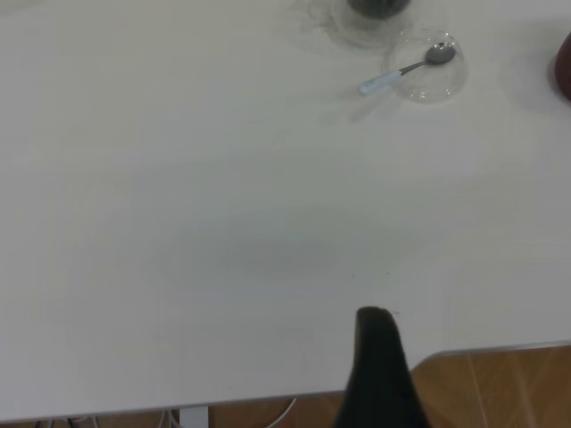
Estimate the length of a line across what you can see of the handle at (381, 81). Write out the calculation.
Actual span ~ 5.0 cm
Edges: (358, 91), (401, 74)
Span in pixels = sqrt((401 - 358)**2 + (91 - 74)**2) = 46 px
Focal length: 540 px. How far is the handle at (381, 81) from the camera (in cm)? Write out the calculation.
Depth = focal length * actual span / span in pixels = 540 * 5.0 / 46 = 58.7 cm
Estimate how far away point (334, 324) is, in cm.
47.2
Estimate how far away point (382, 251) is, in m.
0.50
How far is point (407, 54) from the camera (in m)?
0.60
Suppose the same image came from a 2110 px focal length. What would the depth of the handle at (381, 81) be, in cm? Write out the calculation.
Depth = focal length * actual span / span in pixels = 2110 * 5.0 / 46 = 229.3 cm
